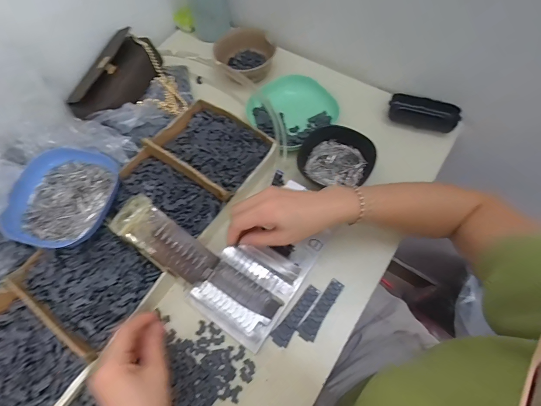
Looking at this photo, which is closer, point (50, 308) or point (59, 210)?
point (50, 308)

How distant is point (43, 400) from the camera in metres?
0.35

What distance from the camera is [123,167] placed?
474mm

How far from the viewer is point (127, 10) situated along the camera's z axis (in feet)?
2.20

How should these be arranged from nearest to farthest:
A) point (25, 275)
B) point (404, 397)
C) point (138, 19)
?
point (404, 397), point (25, 275), point (138, 19)

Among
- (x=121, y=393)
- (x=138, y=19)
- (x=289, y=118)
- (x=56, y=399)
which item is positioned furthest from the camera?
(x=138, y=19)

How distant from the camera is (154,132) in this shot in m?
0.51

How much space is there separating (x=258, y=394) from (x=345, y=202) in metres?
0.25

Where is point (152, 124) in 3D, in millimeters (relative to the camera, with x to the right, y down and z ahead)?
(-198, -132, 521)

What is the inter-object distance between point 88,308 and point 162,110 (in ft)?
1.04

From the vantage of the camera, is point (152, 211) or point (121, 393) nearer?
point (121, 393)

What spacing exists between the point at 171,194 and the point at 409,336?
45.1 cm

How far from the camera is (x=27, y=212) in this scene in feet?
1.40

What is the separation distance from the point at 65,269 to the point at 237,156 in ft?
0.93

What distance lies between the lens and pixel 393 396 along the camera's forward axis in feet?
1.07

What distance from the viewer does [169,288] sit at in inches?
16.85

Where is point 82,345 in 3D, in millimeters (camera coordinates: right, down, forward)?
(-212, 160, 350)

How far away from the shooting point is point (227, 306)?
40.0 cm

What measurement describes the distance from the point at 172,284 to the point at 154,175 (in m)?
0.16

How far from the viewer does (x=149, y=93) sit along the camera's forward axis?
0.54 meters

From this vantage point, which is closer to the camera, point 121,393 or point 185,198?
point 121,393

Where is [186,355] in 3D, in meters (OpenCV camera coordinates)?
(-0.105, 0.191, 0.391)

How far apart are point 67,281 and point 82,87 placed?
0.31 meters
